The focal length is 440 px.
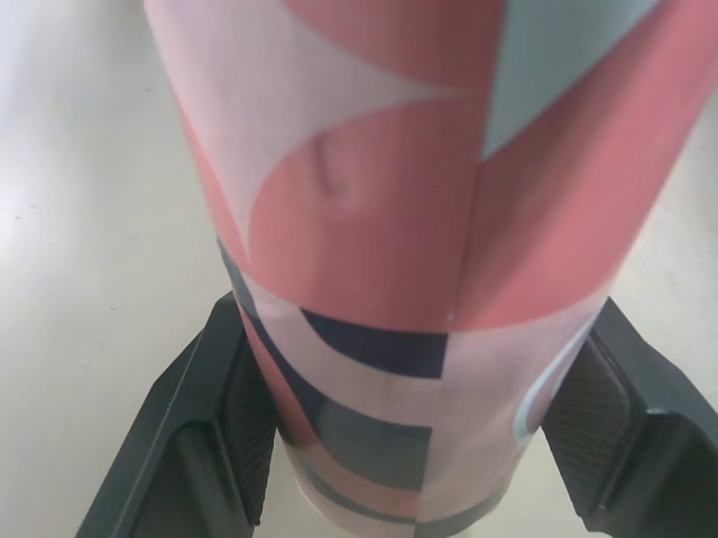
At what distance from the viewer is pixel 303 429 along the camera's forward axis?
0.065 meters

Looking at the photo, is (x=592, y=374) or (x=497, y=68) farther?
(x=592, y=374)

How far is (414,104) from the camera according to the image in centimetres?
4.4

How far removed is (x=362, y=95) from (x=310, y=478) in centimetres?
6.0

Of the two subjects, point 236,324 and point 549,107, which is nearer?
point 549,107

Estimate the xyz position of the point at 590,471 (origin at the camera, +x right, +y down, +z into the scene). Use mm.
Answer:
(34, 30, 64)

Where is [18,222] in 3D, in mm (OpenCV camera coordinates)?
(-108, -15, 137)

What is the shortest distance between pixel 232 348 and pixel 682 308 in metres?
0.114

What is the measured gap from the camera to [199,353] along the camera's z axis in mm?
64

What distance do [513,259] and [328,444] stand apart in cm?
3.6

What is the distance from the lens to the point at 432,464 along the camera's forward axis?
0.061m

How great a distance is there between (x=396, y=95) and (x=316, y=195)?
0.047ft

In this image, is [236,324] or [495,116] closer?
[495,116]

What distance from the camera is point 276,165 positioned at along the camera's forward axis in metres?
0.051

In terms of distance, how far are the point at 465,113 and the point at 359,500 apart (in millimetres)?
58

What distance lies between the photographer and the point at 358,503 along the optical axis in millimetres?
69

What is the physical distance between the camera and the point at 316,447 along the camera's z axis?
6.5 cm

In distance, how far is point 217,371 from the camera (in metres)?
0.061

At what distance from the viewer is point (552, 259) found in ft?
0.181

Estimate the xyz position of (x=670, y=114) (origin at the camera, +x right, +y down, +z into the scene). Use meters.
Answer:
(0.035, -0.018, 0.050)
